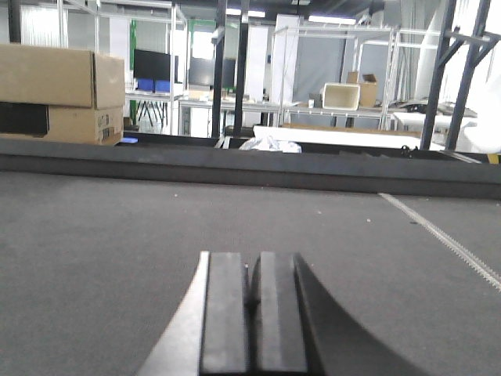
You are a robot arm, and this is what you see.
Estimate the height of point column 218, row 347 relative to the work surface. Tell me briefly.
Relative to the work surface, the height of point column 218, row 347 is 19.7 centimetres.
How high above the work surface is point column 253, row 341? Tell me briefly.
Measured up from the work surface, point column 253, row 341 is at 19.7 centimetres.
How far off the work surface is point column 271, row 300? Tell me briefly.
Measured up from the work surface, point column 271, row 300 is at 20.0 centimetres.
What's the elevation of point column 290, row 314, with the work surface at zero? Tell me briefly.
Measured up from the work surface, point column 290, row 314 is at 19.9 centimetres.
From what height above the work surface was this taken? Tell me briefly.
The camera is 25.0 centimetres above the work surface.
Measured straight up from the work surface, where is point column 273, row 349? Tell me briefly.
Point column 273, row 349 is 19.8 centimetres above the work surface.
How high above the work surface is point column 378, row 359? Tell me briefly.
Point column 378, row 359 is 20.2 centimetres above the work surface.
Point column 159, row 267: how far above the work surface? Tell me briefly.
Point column 159, row 267 is 0.0 centimetres above the work surface.
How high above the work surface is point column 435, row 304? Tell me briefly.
Relative to the work surface, the height of point column 435, row 304 is 0.0 centimetres.
